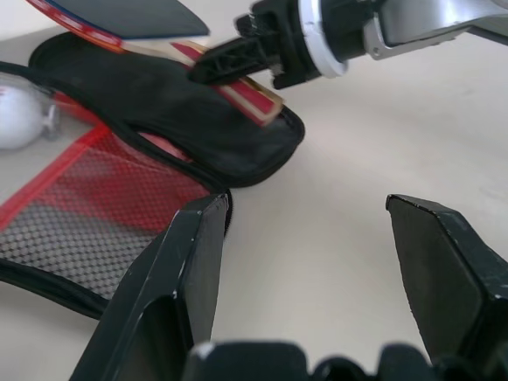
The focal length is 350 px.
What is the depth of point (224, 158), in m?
0.27
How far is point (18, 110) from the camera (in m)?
0.25
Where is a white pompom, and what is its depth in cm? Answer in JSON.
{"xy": [22, 120], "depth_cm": 24.9}
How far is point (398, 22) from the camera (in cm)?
19.7
